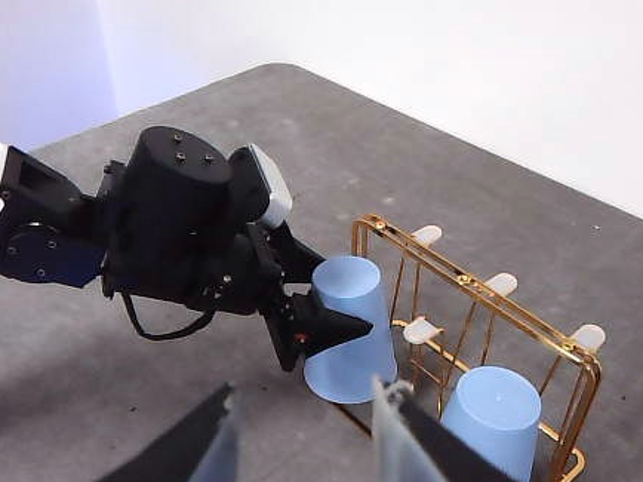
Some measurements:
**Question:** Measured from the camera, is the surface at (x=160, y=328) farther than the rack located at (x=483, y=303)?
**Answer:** yes

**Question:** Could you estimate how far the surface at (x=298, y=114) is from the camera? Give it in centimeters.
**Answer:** Close to 103.8 centimeters.

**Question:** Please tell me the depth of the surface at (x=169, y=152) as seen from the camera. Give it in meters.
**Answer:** About 0.389 meters.

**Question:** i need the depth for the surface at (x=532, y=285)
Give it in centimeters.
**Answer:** Its depth is about 74.5 centimeters.

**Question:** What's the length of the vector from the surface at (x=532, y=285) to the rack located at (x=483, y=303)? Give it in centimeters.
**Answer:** Estimated: 29.3 centimeters.

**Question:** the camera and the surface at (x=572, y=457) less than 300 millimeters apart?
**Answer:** no

